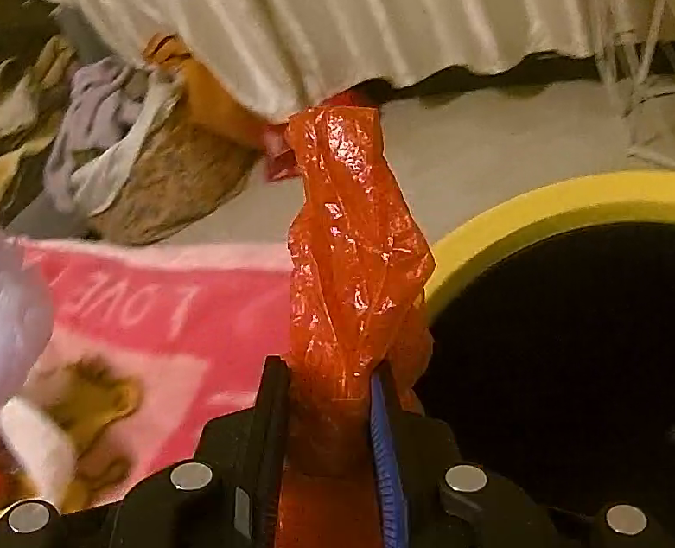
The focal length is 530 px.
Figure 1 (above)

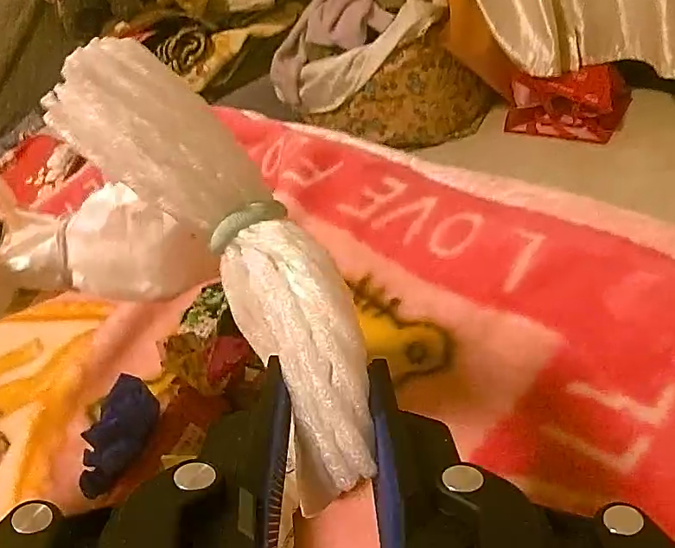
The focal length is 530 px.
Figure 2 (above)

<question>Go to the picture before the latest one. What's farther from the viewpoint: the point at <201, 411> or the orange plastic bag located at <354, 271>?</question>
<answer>the point at <201, 411></answer>
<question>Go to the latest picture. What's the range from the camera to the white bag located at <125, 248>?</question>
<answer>197 millimetres</answer>
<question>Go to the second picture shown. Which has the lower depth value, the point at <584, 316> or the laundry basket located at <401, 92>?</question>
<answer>the point at <584, 316></answer>
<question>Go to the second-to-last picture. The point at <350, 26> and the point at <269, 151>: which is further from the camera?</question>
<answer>the point at <269, 151></answer>
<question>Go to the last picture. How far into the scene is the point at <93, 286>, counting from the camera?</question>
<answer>206 millimetres</answer>
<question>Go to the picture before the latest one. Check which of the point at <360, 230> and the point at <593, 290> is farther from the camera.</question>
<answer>the point at <593, 290></answer>
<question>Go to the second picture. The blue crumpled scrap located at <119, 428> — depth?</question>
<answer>250 millimetres</answer>
